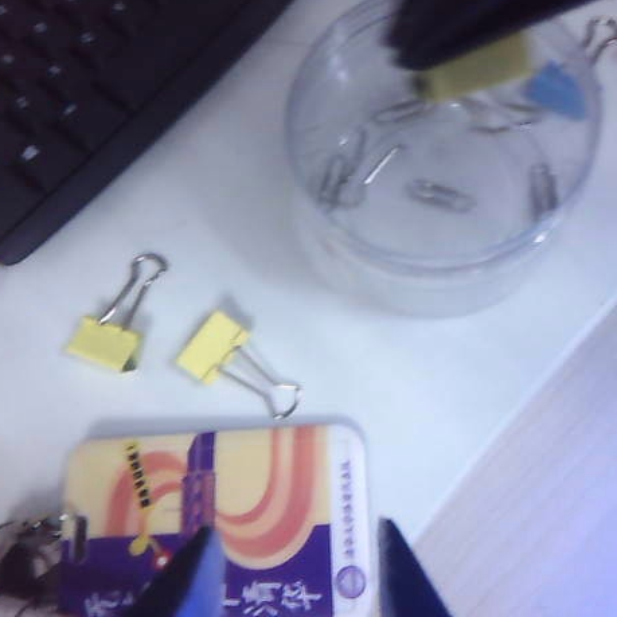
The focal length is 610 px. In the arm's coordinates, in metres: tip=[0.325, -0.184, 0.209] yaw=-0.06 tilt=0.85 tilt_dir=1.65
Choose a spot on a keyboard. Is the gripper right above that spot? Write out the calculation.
Keyboard: pixel (51, 78)
Going straight down, the gripper lands at: (390, 522)
Gap right in the picture: about -0.140 m
Gap up in the picture: about 0.174 m
Picture right, in the arm's axes = (cos(yaw), sin(yaw)) = (cos(-0.06), sin(-0.06)) = (0.998, -0.060)
Picture up, in the arm's axes = (-sin(yaw), cos(yaw)) = (0.060, 0.998)
Move = gap right * picture right + gap up * picture up = -0.140 * (0.998, -0.060) + 0.174 * (0.060, 0.998) = (-0.129, 0.182) m
Target = tip + move = (0.325, -0.184) + (-0.129, 0.182) = (0.196, -0.002) m
Length of the move = sqrt((-0.129)^2 + 0.182^2) = 0.223 m
Lined up (within 0.02 m)? 0.223 >= 0.02, so no
